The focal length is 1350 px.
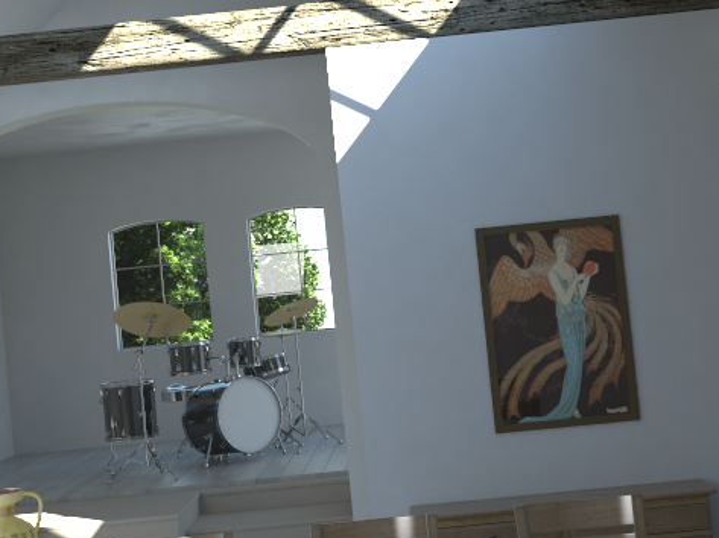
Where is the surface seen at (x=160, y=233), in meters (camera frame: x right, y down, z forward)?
(-1.99, -0.36, 13.53)

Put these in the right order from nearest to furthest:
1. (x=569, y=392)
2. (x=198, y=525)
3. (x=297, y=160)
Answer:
(x=569, y=392) < (x=198, y=525) < (x=297, y=160)

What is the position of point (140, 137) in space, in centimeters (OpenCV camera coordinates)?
(-208, -125, 1280)

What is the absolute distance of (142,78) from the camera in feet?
27.0

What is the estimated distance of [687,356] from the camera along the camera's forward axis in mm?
6841

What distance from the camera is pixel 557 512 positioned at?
16.2 ft

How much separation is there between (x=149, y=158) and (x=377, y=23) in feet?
22.5

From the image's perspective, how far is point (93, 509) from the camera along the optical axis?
950 cm

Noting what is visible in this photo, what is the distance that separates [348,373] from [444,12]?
238 cm

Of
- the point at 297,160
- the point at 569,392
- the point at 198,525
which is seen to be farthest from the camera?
the point at 297,160

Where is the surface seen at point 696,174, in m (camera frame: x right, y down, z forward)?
(1.72, -0.49, 6.85)

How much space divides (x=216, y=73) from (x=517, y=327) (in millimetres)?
2624

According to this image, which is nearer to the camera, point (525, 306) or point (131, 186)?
point (525, 306)

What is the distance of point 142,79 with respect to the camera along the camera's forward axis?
8.24 meters

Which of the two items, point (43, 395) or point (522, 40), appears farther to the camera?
point (43, 395)

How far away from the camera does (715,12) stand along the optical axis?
22.5ft

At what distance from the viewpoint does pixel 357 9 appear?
693 cm

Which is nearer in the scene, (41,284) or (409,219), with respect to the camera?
(409,219)

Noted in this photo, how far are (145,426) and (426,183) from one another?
4.55 meters

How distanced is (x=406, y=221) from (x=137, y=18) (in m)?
2.46

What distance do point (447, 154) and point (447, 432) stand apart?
55.9 inches

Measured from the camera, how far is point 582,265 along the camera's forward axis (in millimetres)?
6863

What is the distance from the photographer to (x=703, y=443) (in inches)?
269
